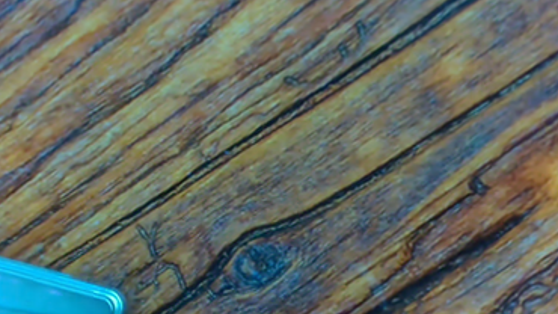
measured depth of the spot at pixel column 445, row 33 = 12 inches
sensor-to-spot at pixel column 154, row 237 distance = 12 inches
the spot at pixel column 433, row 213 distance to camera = 12 inches
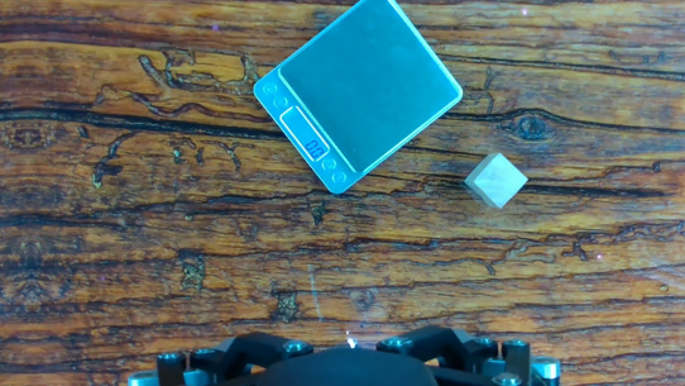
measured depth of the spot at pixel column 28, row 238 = 17 inches
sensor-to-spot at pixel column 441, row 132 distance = 17 inches
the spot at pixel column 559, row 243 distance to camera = 17 inches
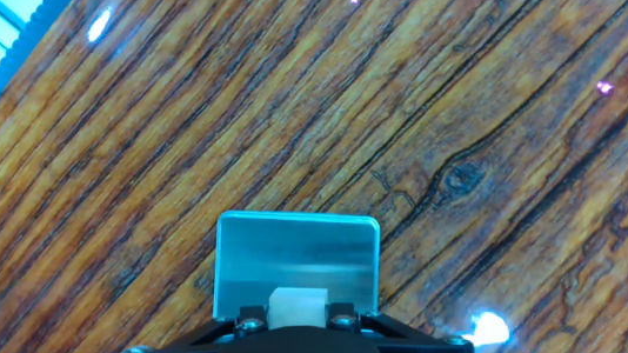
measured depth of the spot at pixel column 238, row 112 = 14 inches
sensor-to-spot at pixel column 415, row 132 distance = 14 inches
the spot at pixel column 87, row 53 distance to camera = 14 inches
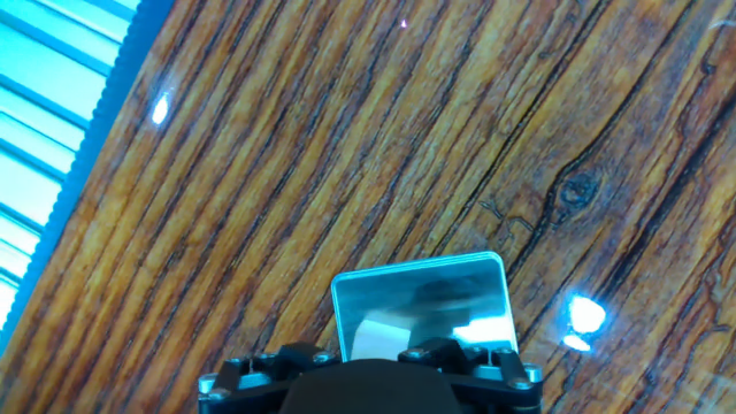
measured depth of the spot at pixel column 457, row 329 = 12 inches
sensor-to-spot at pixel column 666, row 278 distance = 12 inches
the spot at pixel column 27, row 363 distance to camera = 14 inches
